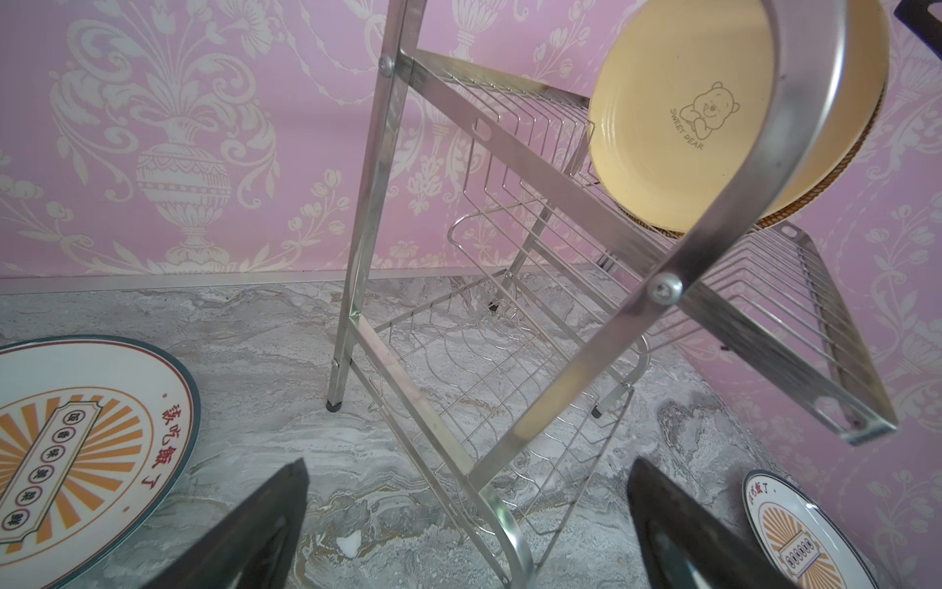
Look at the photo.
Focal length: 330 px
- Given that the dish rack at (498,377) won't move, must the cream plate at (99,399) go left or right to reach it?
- Right.
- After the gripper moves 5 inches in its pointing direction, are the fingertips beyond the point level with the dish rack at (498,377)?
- No.
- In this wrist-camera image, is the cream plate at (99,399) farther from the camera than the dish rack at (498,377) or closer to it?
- Closer.
